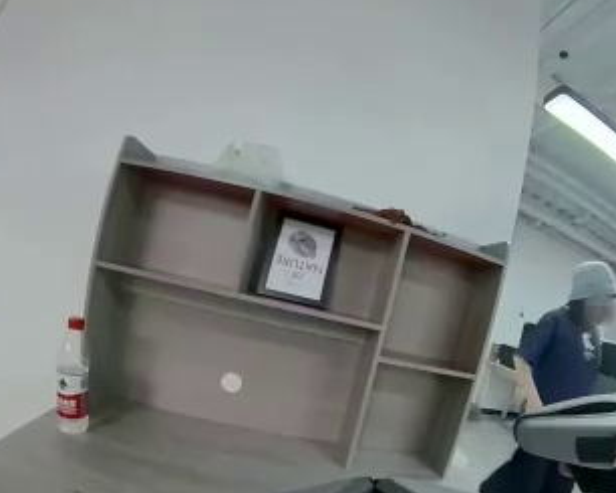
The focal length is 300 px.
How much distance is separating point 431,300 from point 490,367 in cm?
338.5

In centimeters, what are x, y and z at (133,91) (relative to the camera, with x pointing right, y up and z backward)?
(-45.9, 42.4, -77.4)

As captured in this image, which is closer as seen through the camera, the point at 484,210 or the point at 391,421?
the point at 391,421

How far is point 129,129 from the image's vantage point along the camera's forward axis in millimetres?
761

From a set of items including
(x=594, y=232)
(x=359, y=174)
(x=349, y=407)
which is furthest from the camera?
(x=594, y=232)

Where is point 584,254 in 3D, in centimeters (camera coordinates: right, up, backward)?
(403.9, 13.6, -346.6)

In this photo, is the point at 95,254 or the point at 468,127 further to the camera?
the point at 468,127

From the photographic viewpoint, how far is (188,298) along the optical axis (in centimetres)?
70.7

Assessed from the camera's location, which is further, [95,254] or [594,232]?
[594,232]

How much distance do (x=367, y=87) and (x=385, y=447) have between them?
0.956 meters

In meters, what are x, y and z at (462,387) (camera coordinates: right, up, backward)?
(0.365, -0.325, -0.606)

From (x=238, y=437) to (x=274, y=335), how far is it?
0.260 m

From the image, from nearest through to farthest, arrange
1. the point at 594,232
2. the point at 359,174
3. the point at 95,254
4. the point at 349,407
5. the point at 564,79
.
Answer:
the point at 95,254
the point at 349,407
the point at 359,174
the point at 564,79
the point at 594,232

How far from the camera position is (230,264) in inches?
28.16

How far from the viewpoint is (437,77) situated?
799 millimetres

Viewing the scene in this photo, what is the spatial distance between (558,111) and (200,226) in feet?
6.378

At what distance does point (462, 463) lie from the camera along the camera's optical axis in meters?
0.890

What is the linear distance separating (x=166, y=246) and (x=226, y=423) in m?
0.452

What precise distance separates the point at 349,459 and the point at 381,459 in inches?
4.88

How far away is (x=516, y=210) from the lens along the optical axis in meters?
0.764

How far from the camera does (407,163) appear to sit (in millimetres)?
762

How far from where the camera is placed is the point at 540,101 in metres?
1.826

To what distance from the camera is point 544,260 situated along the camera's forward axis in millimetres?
3455
